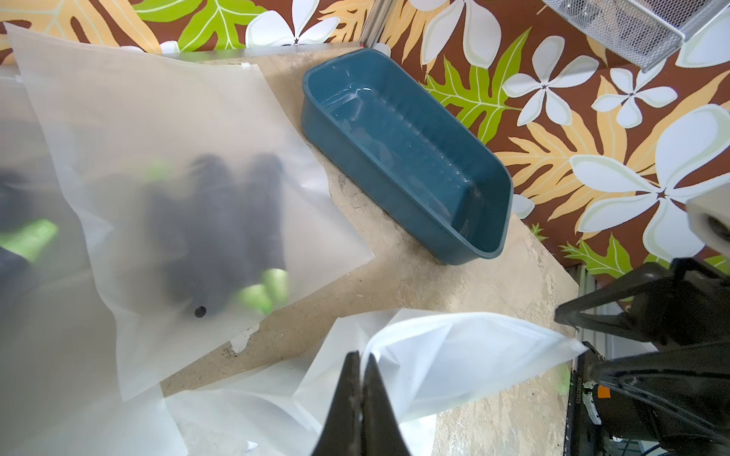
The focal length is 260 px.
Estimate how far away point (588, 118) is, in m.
0.474
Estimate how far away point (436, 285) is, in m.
0.367
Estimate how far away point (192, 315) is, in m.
0.193
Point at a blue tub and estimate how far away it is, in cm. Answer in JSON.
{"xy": [394, 138], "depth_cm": 48.4}
